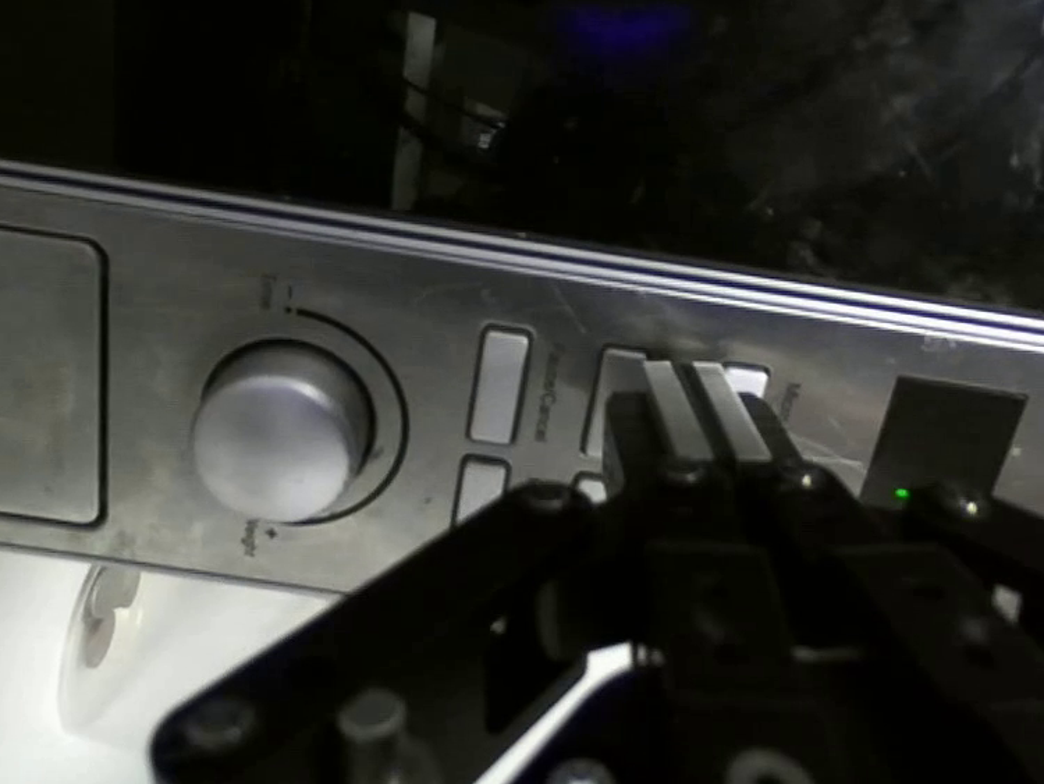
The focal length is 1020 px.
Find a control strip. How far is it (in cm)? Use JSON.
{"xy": [414, 318], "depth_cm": 18.6}
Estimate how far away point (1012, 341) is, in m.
0.18
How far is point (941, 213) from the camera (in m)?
0.17
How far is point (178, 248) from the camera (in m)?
0.19
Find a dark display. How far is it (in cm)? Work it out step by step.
Position in the image: (944, 435)
Opposite edges: (880, 430), (1003, 467)
Apparent size = √((1003 − 880)² + (467 − 430)²) = 128 px
Physical size ≈ 2.4 cm
Depth = focal length × physical size / apparent size = 1020 × 2.4 / 128 = 19.1 cm
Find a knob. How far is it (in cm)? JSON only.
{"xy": [281, 430], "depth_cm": 18.3}
